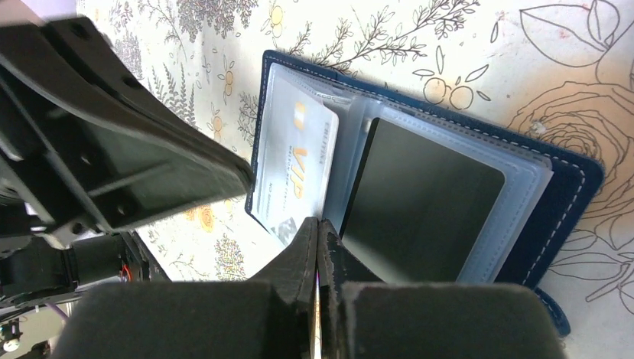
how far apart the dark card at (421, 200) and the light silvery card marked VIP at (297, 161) 59 millimeters.
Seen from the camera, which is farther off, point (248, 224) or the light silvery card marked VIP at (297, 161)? Point (248, 224).
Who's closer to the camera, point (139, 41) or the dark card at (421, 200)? The dark card at (421, 200).
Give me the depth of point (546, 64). 95 millimeters.
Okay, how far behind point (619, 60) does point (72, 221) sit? 77 millimeters.
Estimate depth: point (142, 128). 146 millimeters.
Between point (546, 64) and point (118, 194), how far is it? 185 millimeters.
